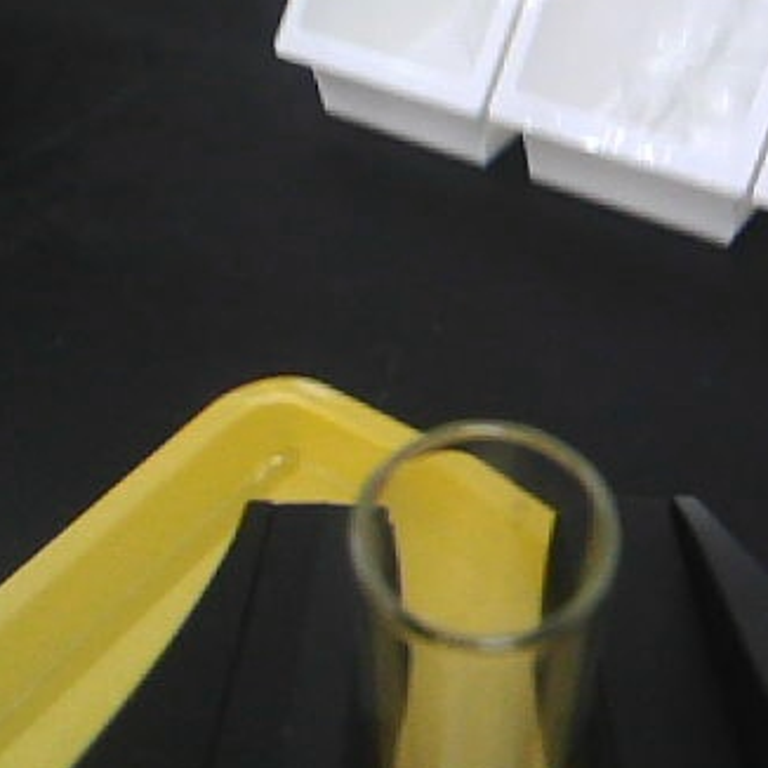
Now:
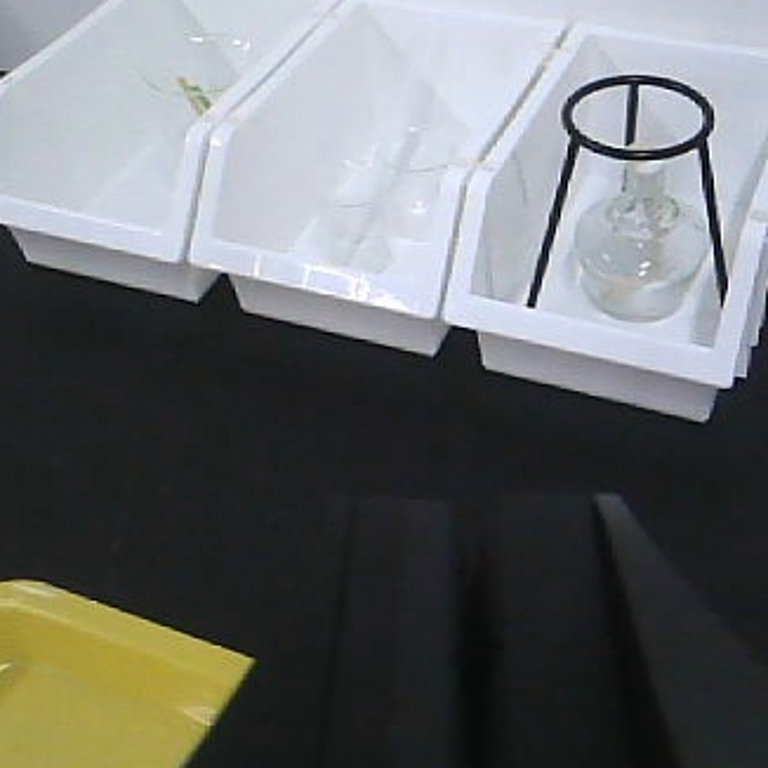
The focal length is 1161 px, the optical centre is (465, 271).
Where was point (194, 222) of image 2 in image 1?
[499, 73]
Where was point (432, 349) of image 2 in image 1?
[728, 238]
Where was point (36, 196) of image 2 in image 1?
[347, 37]
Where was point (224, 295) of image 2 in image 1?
[514, 164]
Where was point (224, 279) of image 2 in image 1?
[519, 142]
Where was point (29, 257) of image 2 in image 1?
[327, 107]
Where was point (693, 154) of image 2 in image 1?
out of view
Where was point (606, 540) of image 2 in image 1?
on the gripper
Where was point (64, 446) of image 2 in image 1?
[347, 276]
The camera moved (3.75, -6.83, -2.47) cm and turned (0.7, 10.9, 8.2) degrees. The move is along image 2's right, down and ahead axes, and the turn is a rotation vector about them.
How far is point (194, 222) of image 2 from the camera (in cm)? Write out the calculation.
Same point in image 1: (499, 73)
Lens distortion: small
Corrected for the turn = (499, 73) rotated by (-0.7, -10.9, -8.2) degrees = (249, 98)
Shift in y = 98 − 222 = -124 px
Pixels from centre = 98 − 271 = -173 px
Depth = (focal length × move down − pixels from centre × move ahead) ÷ shift = (1161 × (-6.83) − (-173) × (-2.47)) ÷ (-124) = (-7929.63 − 427.31) ÷ (-124) = -8356.94 ÷ (-124) = 67.4 cm
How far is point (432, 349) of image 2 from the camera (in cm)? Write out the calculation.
Same point in image 1: (728, 238)
Lens distortion: small
Corrected for the turn = (728, 238) rotated by (-0.7, -10.9, -8.2) degrees = (497, 232)
Shift in y = 232 − 349 = -117 px
Pixels from centre = 232 − 271 = -39 px
Depth = (focal length × move down − pixels from centre × move ahead) ÷ shift = (1161 × (-6.83) − (-39) × (-2.47)) ÷ (-117) = (-7929.63 − 96.33) ÷ (-117) = -8025.96 ÷ (-117) = 68.6 cm
